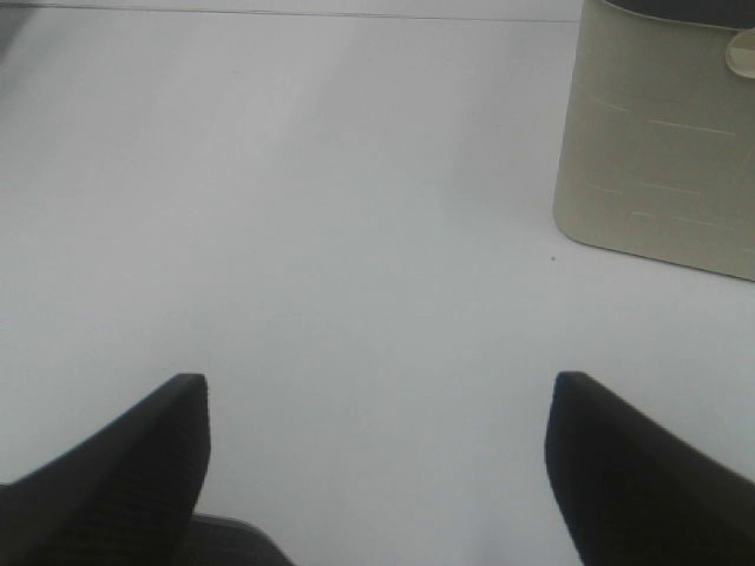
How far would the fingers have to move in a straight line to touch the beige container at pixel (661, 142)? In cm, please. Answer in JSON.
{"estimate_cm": 30.7}
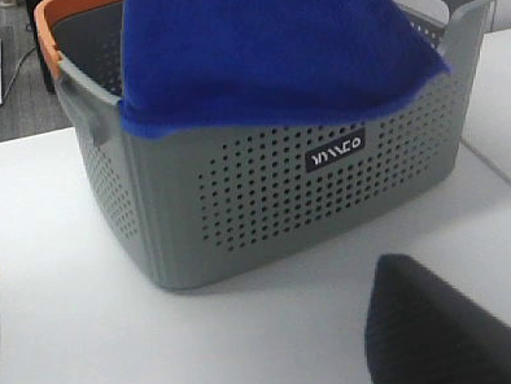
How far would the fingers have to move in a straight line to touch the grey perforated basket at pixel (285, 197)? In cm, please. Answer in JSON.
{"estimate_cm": 40.7}
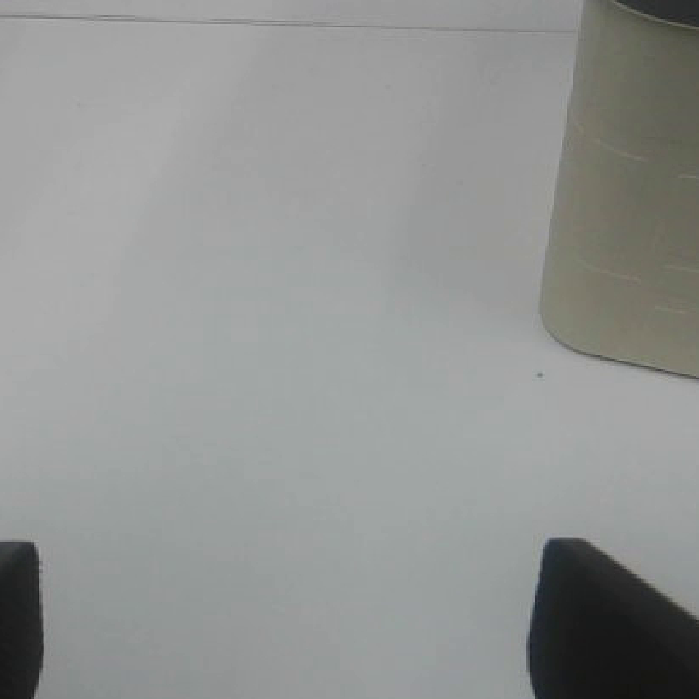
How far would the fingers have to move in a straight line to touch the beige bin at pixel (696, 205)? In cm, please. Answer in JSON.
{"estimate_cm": 30.7}
